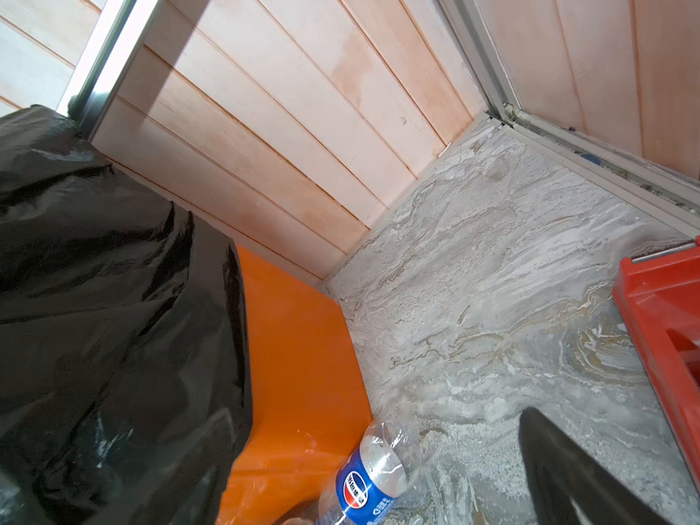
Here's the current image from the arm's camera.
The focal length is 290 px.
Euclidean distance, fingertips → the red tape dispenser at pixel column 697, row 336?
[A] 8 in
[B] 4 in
[A]
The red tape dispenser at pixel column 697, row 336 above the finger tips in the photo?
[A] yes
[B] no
[A]
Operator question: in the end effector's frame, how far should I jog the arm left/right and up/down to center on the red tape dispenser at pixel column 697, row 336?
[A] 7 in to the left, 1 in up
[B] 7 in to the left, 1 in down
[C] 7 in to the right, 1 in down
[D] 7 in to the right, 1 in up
[C]
